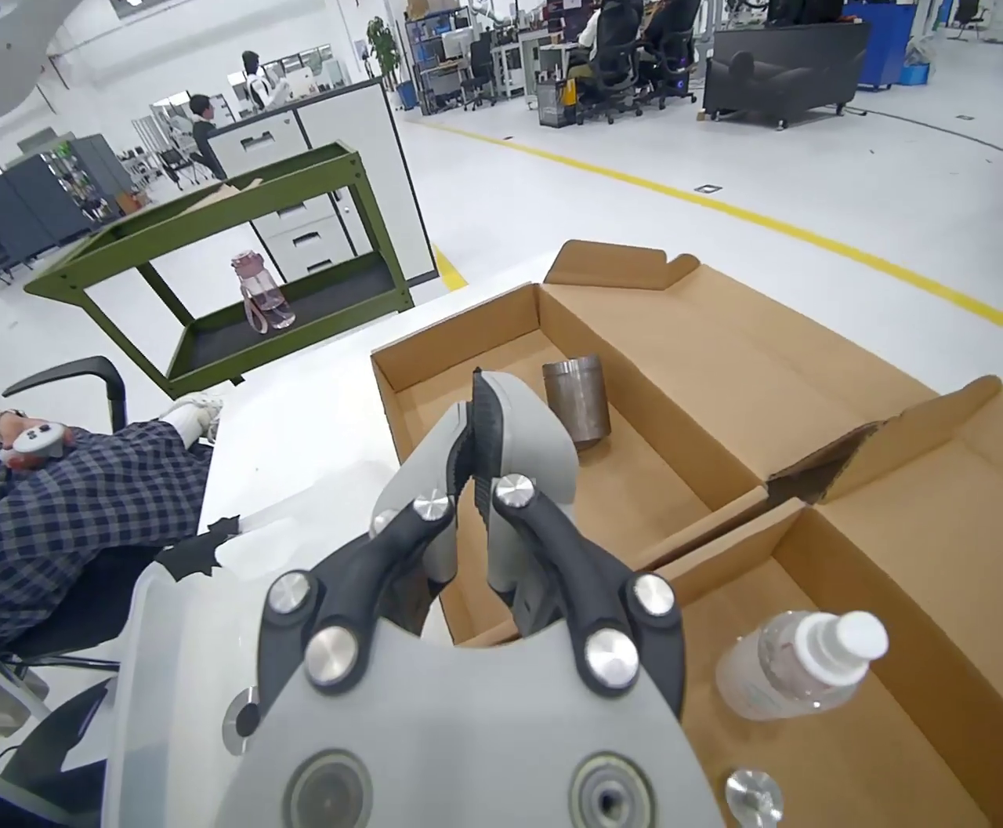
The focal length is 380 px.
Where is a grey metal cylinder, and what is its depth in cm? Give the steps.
Position in the image: (577, 399)
Opposite edges: (570, 359), (585, 448)
Size in the image = √((585 − 570)² + (448 − 359)²) = 90 px
True size ≈ 7.9 cm
Depth = focal length × true size ÷ size in the image = 380 × 7.9 ÷ 90 = 33.4 cm
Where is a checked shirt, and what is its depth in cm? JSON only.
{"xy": [87, 500], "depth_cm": 41.6}
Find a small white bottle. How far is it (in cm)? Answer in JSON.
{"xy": [795, 668], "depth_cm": 13.4}
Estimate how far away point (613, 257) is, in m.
0.46
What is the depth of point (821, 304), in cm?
123.4
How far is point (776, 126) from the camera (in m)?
2.71
